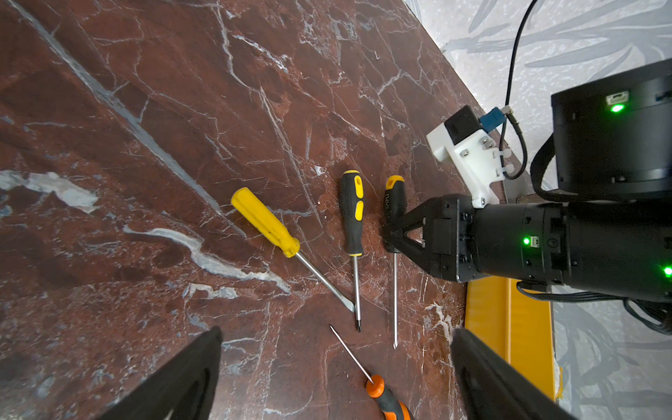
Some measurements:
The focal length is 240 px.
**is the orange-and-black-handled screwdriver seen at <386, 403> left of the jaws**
No.

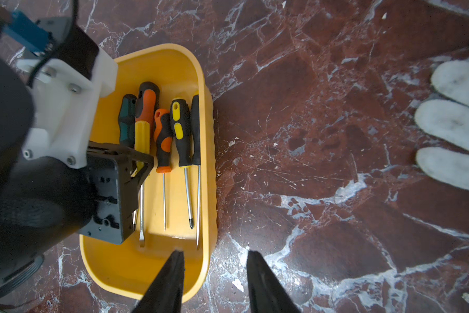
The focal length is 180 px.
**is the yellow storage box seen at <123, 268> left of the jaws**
Yes.

